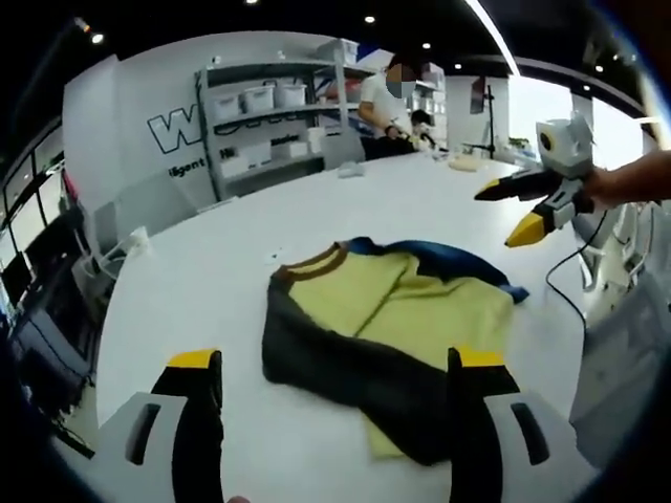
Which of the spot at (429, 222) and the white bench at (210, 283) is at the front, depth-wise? white bench at (210, 283)
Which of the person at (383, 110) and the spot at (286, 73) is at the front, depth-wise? person at (383, 110)
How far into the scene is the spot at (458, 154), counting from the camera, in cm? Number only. 151.3
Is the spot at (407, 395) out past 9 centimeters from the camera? Yes.
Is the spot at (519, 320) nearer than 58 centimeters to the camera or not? Yes.
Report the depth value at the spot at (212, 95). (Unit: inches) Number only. 67.3
